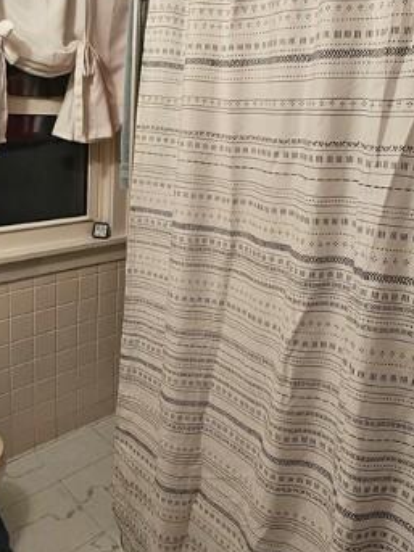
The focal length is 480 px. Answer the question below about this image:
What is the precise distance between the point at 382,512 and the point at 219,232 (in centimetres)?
67

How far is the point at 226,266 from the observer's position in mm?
1240

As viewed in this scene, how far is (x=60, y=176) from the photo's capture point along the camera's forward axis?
1.81 metres

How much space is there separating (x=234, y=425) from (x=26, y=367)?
98 cm

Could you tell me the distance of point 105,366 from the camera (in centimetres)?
220

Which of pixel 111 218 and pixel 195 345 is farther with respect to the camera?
pixel 111 218

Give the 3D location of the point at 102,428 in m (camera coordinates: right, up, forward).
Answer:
(-0.50, -0.69, 2.24)

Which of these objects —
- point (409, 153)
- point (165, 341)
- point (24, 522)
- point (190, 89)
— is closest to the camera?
point (409, 153)

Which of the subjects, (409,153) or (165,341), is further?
(165,341)

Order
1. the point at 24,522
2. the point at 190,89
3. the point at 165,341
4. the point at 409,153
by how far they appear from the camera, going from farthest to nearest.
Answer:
the point at 24,522 → the point at 165,341 → the point at 190,89 → the point at 409,153

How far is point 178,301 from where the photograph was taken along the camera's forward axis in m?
1.28

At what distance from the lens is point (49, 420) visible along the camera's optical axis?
2.06m

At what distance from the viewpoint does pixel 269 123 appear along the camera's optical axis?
1085mm

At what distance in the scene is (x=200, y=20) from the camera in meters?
1.12

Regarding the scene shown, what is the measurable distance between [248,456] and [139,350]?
1.41ft

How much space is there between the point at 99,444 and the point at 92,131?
1.35 metres

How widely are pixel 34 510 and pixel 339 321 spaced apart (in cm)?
143

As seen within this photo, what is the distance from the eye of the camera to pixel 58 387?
2037 millimetres

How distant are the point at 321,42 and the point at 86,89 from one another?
0.98m

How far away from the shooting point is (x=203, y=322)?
4.26 ft

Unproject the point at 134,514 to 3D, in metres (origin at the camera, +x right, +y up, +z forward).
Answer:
(-0.25, -0.76, 1.63)

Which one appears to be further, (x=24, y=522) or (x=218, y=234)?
(x=24, y=522)

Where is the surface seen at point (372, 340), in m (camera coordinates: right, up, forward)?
(0.30, -0.11, 0.96)
